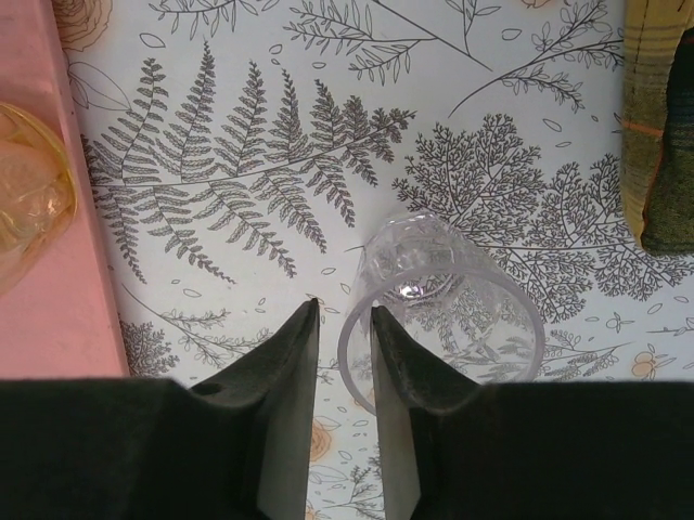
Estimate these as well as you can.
Quick one: the point at (28, 51) nearer the lens than the point at (578, 358)? Yes or no?
Yes.

How far into the scene is the point at (162, 76), counting from the camera? Use a full sentence.
The depth at the point at (162, 76) is 163 mm.

Give the depth of the point at (210, 126) relative to the camera. Use a full sentence.
The z-distance from the camera to the point at (210, 126) is 171 mm.

What's the distance from my viewpoint to the point at (423, 24)? Use a full sentence.
The point at (423, 24) appears at a camera distance of 154 mm.

Does the point at (437, 62) fall at a range of less than 400 mm from the camera? Yes or no?
Yes.

For this image, determine the depth of the point at (284, 246). Use a full sentence.
The depth of the point at (284, 246) is 194 mm.

Now find how far the point at (210, 126) is from the point at (578, 358). Use a full sentence.
The distance separating the point at (578, 358) and the point at (210, 126) is roughly 209 mm.

